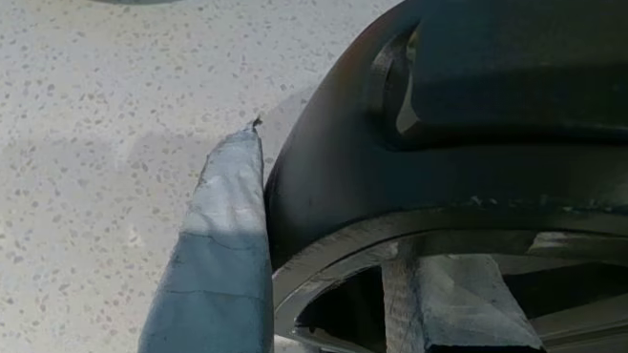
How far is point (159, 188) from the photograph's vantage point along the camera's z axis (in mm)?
320

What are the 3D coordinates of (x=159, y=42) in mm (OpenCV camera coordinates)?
(-91, -78, 356)

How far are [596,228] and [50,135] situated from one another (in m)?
0.303

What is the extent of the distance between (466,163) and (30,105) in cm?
30.4

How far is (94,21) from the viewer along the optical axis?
0.355 metres

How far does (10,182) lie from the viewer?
0.308m

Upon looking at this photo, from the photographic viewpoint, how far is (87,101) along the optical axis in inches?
13.13

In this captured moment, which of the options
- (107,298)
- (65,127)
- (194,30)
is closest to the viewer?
(107,298)

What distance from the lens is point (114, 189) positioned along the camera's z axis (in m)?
0.316

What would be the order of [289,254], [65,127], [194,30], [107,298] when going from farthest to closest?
[194,30]
[65,127]
[107,298]
[289,254]

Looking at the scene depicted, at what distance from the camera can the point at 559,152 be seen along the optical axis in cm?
8.0

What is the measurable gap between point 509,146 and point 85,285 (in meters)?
0.258

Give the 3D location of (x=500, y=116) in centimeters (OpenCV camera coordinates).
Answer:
(2.4, -0.8, 8.2)

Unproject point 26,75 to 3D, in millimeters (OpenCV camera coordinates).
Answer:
(-162, -57, 334)

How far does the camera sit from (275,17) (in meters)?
0.376

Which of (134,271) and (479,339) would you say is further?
(134,271)

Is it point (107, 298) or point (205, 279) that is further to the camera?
point (107, 298)

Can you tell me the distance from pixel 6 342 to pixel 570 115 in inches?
10.96

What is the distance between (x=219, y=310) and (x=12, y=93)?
0.964 feet

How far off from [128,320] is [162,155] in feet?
0.295

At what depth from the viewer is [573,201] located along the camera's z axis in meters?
0.077

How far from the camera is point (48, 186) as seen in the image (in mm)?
310

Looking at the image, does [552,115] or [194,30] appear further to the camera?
[194,30]
